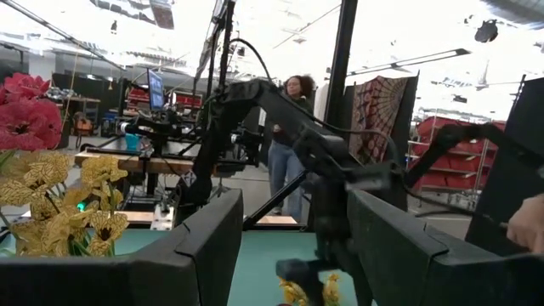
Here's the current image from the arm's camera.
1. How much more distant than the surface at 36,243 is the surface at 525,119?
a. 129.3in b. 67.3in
b. 67.3in
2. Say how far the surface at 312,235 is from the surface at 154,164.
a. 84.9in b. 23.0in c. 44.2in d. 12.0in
c. 44.2in
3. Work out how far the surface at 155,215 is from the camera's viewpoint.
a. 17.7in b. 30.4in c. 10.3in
b. 30.4in
